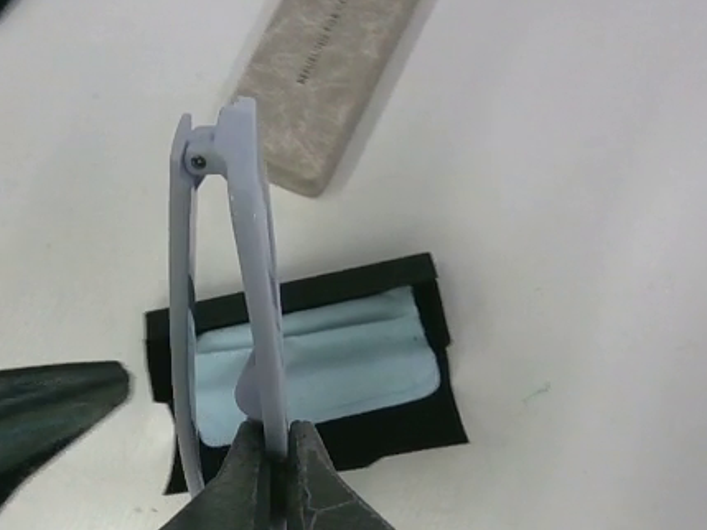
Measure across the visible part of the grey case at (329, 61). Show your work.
Physical size ≈ 7.0 cm
Edges: (265, 28), (376, 86)
Size in the image = sqrt((376 - 265)^2 + (86 - 28)^2) = 125 px
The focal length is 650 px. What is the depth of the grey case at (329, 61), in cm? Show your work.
Distance = focal length * physical size / size in the image = 650 * 7.0 / 125 = 36.4 cm
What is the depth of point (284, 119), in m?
0.351
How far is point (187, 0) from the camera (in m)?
0.405
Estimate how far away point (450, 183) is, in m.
0.370
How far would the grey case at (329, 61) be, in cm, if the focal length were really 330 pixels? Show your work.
Distance = focal length * physical size / size in the image = 330 * 7.0 / 125 = 18.5 cm
